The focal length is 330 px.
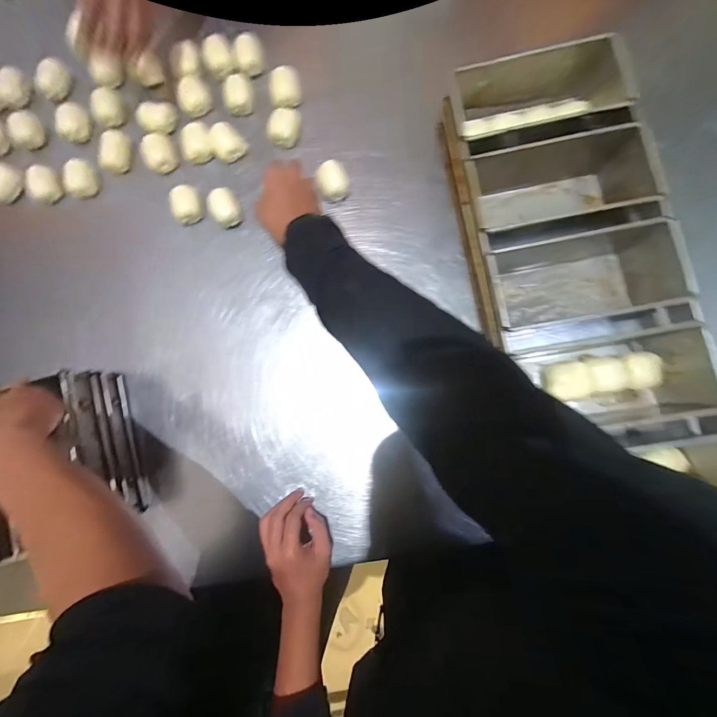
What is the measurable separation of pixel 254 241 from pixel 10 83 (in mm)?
463

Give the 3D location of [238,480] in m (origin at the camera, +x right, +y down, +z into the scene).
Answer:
(-0.173, 0.175, 0.474)

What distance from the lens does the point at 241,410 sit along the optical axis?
1.600 feet

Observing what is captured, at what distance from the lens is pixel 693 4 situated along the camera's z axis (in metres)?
0.501

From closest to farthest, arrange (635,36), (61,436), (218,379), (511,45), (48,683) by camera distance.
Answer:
(48,683), (61,436), (218,379), (635,36), (511,45)

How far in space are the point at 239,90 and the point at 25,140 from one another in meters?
0.358

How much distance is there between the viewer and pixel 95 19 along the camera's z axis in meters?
0.402

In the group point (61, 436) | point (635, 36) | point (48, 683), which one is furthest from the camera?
point (635, 36)

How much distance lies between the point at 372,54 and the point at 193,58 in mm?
324

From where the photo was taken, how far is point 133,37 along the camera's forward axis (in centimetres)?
42.4

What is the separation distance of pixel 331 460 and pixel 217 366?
0.222 m

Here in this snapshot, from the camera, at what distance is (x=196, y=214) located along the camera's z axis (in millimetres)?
502

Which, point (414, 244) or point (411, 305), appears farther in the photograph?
point (414, 244)

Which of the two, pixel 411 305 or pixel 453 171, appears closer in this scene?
pixel 411 305

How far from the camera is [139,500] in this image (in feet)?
1.553

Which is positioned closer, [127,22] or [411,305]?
[411,305]

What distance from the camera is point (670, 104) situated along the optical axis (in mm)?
537

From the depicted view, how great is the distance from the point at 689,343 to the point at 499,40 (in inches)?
28.22

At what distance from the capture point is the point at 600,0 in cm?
57.3

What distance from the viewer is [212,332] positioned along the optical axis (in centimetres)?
50.1

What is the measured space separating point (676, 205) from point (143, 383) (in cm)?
83.7

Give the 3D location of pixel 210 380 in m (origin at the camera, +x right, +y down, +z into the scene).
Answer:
(-0.224, 0.034, 0.497)

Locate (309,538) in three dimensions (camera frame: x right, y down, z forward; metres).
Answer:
(-0.064, 0.234, 0.430)
